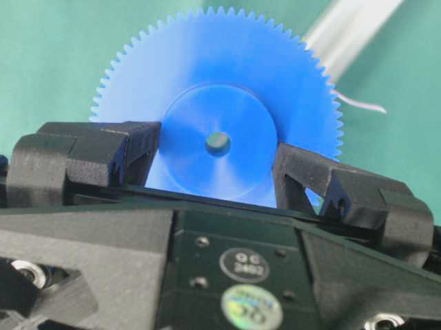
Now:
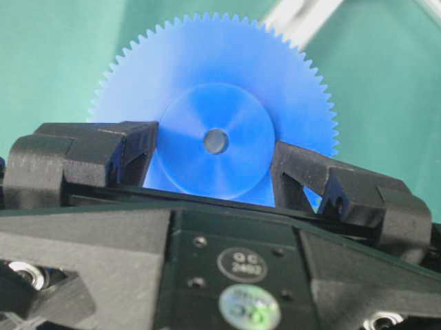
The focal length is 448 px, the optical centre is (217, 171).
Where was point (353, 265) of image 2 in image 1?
on the gripper
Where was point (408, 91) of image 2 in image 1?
out of view
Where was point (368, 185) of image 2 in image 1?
on the gripper
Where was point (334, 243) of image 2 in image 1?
on the gripper
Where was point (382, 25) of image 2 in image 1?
out of view
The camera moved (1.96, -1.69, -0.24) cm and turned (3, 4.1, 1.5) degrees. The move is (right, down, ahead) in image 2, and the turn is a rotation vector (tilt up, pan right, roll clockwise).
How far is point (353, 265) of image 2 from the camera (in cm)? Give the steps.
In image 1: it moves with the camera, so can't triangulate
Estimated depth ≈ 9.2 cm
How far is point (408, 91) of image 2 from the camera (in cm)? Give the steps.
In image 1: out of view, so can't triangulate
Estimated depth ≈ 30.7 cm
